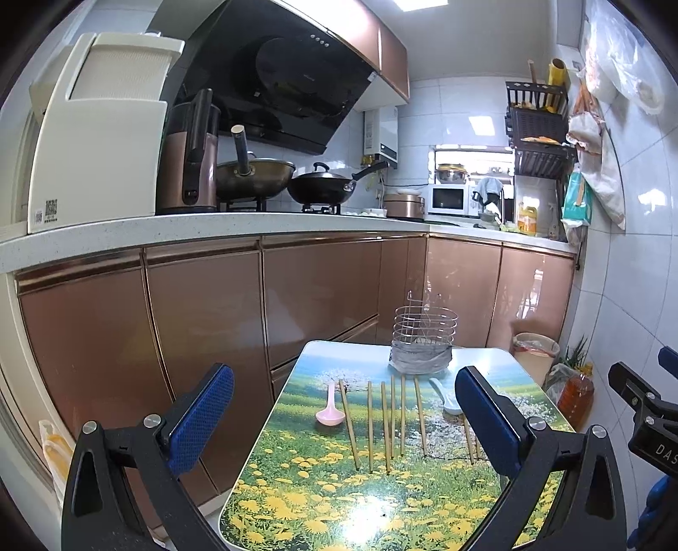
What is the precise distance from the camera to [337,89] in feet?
3.109

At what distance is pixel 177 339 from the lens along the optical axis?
40.5 centimetres

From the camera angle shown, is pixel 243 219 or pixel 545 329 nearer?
pixel 243 219

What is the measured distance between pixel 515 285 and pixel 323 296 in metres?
1.087

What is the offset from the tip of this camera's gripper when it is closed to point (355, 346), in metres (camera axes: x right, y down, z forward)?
(0.030, 0.121, 0.563)

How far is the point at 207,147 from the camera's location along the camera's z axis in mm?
430

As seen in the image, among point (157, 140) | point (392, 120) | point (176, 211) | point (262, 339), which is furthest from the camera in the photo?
point (392, 120)

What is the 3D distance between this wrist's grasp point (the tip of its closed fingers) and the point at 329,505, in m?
0.264

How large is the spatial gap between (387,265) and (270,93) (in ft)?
2.843

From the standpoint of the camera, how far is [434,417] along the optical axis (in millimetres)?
416

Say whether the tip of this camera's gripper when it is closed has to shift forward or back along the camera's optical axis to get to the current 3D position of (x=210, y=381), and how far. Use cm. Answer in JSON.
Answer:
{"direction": "back", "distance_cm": 4.0}

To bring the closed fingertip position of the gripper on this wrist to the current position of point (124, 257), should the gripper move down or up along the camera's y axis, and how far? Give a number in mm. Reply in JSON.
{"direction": "up", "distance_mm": 85}

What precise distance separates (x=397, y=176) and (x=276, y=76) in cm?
145.6

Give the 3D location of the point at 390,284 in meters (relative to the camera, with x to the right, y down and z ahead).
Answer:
(0.197, -0.017, 1.107)

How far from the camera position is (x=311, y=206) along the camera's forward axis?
3.692 feet

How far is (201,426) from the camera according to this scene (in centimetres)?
7.7

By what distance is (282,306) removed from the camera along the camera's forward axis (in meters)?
0.618

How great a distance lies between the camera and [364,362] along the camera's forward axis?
0.612 meters

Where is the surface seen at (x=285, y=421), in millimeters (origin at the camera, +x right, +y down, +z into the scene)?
(-100, 228, 398)

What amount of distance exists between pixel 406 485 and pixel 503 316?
1280mm

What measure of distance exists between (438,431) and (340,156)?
5.308 feet

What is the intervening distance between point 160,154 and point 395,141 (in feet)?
6.070

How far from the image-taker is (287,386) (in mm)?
499

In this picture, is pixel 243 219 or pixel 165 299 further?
pixel 243 219

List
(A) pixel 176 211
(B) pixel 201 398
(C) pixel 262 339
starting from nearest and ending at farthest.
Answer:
1. (B) pixel 201 398
2. (A) pixel 176 211
3. (C) pixel 262 339

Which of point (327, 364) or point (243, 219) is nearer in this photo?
point (243, 219)

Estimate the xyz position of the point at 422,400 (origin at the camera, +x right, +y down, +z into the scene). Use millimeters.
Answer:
(154, 221, 466)
